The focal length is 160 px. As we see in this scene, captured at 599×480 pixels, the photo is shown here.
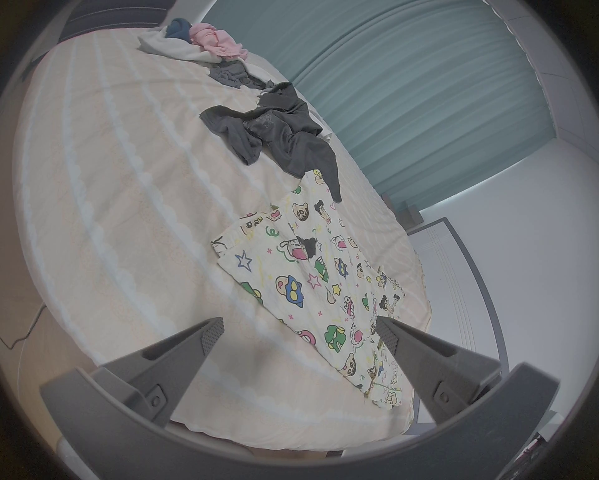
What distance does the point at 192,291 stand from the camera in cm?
14.1

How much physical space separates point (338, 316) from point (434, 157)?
66.83 inches

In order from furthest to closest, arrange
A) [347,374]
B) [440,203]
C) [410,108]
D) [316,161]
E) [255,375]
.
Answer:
1. [440,203]
2. [410,108]
3. [316,161]
4. [347,374]
5. [255,375]

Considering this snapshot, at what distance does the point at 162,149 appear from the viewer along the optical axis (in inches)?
6.39

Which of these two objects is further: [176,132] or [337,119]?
[337,119]

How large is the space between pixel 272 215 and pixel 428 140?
5.347ft

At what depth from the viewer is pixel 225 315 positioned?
0.506ft

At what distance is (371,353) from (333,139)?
113.7 cm

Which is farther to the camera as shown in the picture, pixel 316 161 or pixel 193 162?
pixel 316 161

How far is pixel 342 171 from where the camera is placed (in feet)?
2.374

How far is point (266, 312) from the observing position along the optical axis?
0.192 metres

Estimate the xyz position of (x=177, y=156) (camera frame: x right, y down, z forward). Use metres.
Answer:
(-0.168, -0.116, 0.177)

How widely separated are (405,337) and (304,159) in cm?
39.2

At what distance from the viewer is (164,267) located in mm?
131

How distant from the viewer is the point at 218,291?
160mm

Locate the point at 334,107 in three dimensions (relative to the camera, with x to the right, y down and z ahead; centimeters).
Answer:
(30.5, -114.0, 114.1)

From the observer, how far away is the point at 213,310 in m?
0.148

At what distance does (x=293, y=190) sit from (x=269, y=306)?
23.1 cm

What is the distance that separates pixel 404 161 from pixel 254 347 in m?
1.704

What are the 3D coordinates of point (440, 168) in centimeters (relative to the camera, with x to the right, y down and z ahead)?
(134.5, -68.1, 114.5)

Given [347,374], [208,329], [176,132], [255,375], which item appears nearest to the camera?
[208,329]

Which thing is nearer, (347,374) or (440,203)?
(347,374)

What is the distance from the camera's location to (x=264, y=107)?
29.9 centimetres
